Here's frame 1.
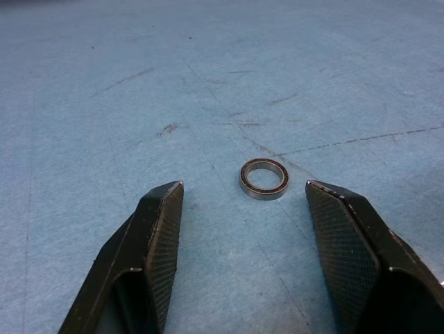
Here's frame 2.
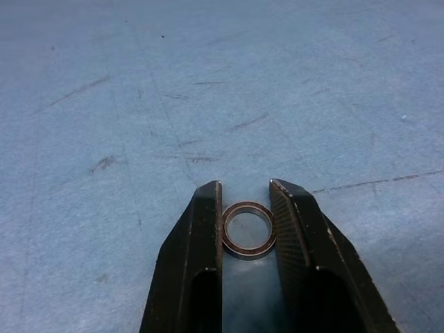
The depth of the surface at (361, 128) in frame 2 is 12.4 cm.
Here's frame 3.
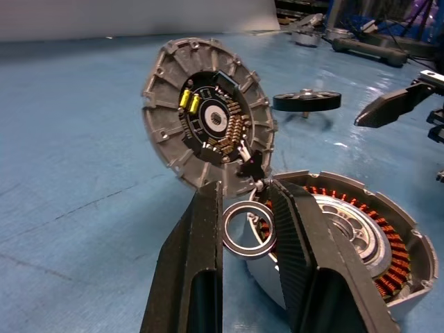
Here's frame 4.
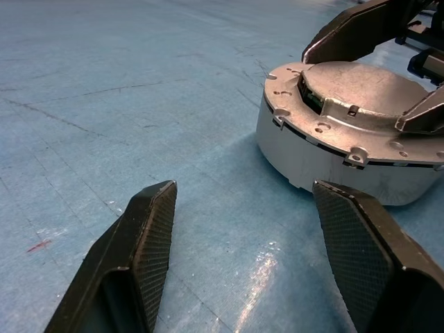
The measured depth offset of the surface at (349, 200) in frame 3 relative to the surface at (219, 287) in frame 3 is 10.6 cm.
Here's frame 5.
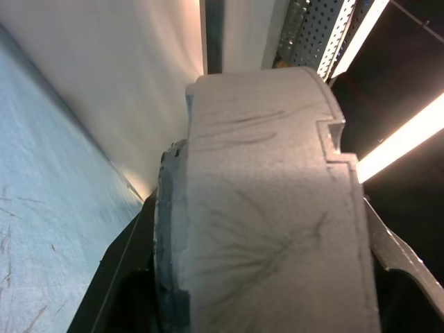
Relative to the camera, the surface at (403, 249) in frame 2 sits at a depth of 8.8 cm.
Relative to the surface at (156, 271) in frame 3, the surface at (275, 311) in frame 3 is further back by 6.6 cm.
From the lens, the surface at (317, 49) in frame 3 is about 82.7 cm away.
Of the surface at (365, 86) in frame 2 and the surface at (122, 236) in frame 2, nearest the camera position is the surface at (122, 236) in frame 2.
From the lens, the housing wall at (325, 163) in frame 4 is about 11.5 cm away.
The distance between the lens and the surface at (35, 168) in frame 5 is 29.8 cm.
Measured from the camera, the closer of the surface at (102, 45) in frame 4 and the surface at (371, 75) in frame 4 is the surface at (371, 75) in frame 4.
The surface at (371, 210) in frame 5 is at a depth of 7.2 cm.
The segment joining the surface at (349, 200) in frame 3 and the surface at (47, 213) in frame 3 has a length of 18.4 cm.
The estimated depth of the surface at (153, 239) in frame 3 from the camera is 15.7 cm.
